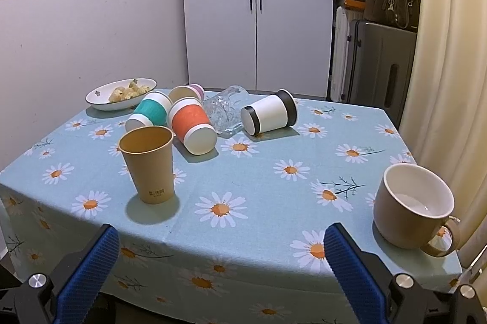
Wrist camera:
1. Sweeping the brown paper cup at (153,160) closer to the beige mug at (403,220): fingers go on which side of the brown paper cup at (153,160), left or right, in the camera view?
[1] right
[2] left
2
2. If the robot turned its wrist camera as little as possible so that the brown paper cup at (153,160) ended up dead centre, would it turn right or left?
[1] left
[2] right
1
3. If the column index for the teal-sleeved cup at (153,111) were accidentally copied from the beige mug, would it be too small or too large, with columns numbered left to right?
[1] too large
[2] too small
1
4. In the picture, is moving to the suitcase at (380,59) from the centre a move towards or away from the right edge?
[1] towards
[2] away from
1
